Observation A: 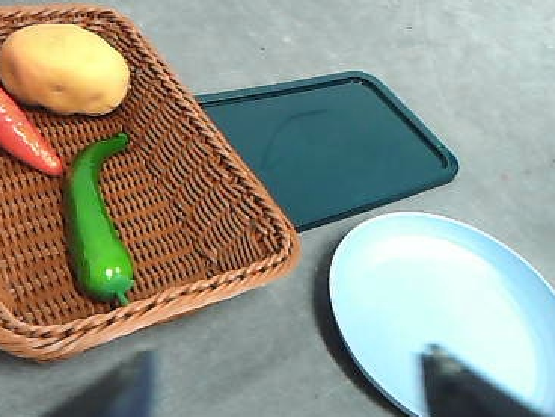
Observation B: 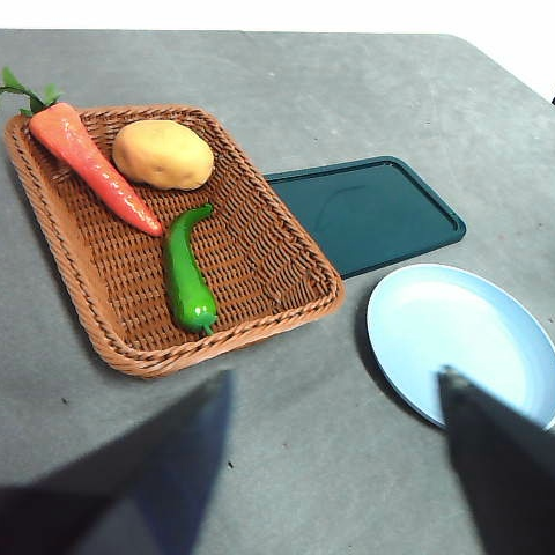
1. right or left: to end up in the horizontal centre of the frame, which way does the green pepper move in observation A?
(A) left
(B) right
B
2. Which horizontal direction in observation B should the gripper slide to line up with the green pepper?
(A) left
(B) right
A
